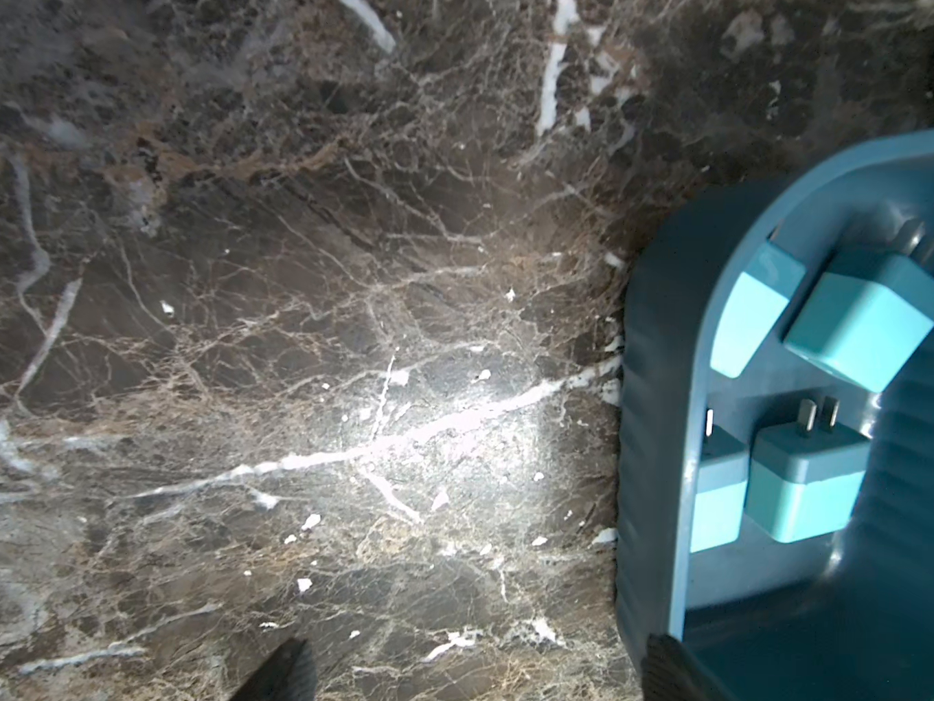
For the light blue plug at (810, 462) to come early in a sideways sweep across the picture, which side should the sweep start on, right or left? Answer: Right
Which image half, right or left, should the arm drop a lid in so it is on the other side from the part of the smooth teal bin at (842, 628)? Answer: Left
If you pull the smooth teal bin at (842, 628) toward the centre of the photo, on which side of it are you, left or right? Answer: Left
